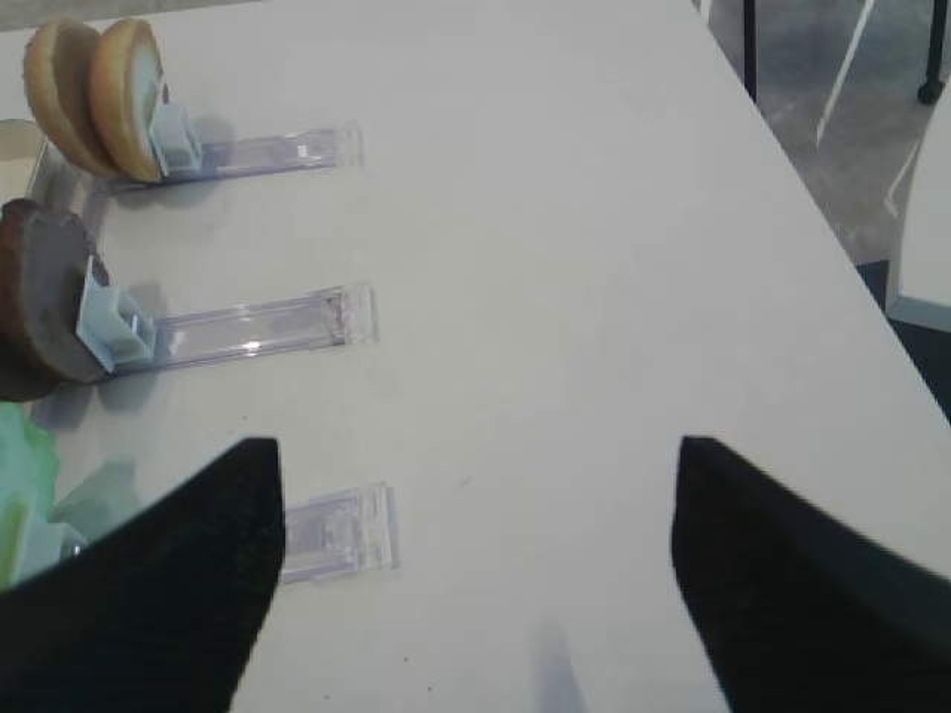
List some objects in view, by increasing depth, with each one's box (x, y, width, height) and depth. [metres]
- clear plastic rail: [279, 483, 121, 101], 0.327 m
- tan bun: [24, 18, 93, 157], 0.395 m
- clear plastic rail: [114, 284, 263, 92], 0.403 m
- tan bun: [89, 18, 73, 165], 0.405 m
- clear plastic rail: [30, 122, 334, 123], 0.473 m

